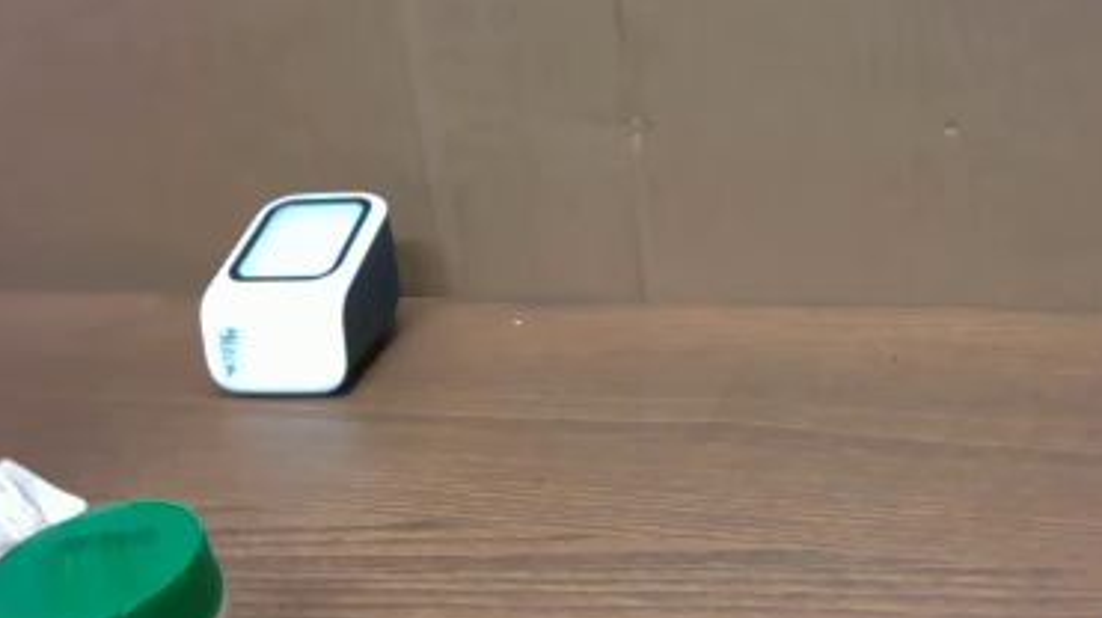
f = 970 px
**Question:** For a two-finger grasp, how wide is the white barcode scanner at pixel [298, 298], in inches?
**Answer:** 4.4 inches

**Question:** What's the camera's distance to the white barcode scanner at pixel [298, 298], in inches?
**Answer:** 21.6 inches

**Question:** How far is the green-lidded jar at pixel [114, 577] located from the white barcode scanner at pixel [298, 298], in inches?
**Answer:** 11.1 inches

